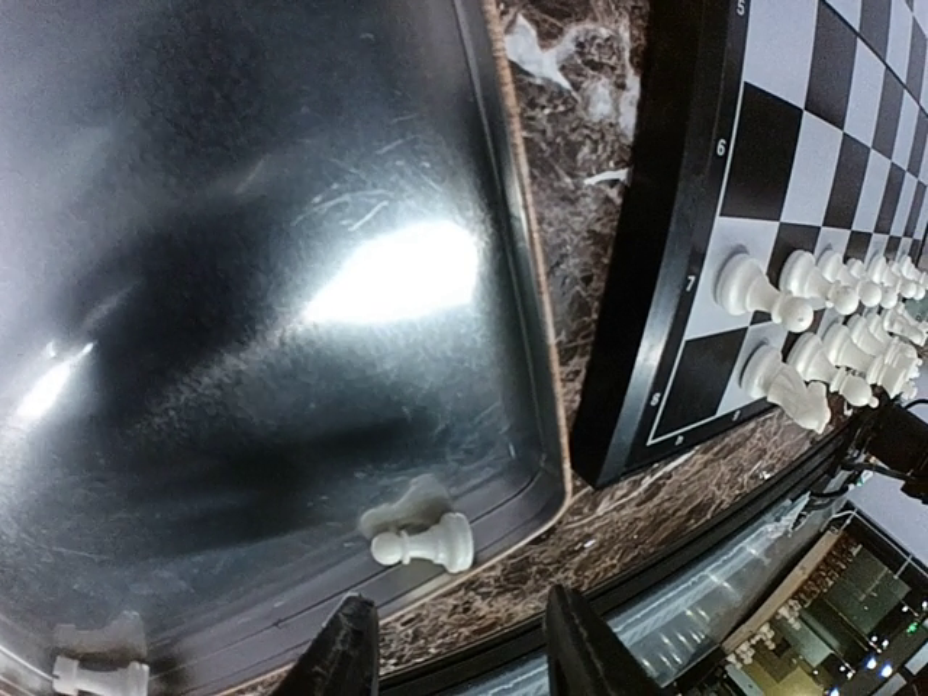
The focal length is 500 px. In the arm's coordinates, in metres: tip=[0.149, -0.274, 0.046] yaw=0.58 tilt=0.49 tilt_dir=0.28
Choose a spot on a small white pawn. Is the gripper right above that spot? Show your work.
Small white pawn: pixel (445, 544)
Spot straight below the gripper: (399, 507)
Error right in the image ~ 0.008 m
Error up in the image ~ -0.009 m
Image right, in the arm's axes = (cos(yaw), sin(yaw)) = (cos(0.58), sin(0.58)) = (0.836, 0.548)
Image up, in the arm's axes = (-sin(yaw), cos(yaw)) = (-0.548, 0.836)
Move = error right * image right + error up * image up = 0.008 * (0.836, 0.548) + (-0.009) * (-0.548, 0.836) = (0.012, -0.003) m
Goal = tip + move = (0.149, -0.274) + (0.012, -0.003) = (0.161, -0.277) m
Distance to move = sqrt(0.012**2 + (-0.003)**2) = 0.012 m
Lined up (within 0.02 m)? 0.012 < 0.02, so yes
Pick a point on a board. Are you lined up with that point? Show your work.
Board: pixel (801, 123)
Spot straight below the gripper: (399, 507)
Error right in the image ~ 0.110 m
Error up in the image ~ 0.090 m
Image right, in the arm's axes = (cos(yaw), sin(yaw)) = (cos(0.58), sin(0.58)) = (0.836, 0.548)
Image up, in the arm's axes = (-sin(yaw), cos(yaw)) = (-0.548, 0.836)
Move = error right * image right + error up * image up = 0.110 * (0.836, 0.548) + 0.090 * (-0.548, 0.836) = (0.043, 0.136) m
Goal = tip + move = (0.149, -0.274) + (0.043, 0.136) = (0.192, -0.138) m
Distance to move = sqrt(0.043**2 + 0.136**2) = 0.143 m
Lined up (within 0.02 m)? 0.143 >= 0.02, so no
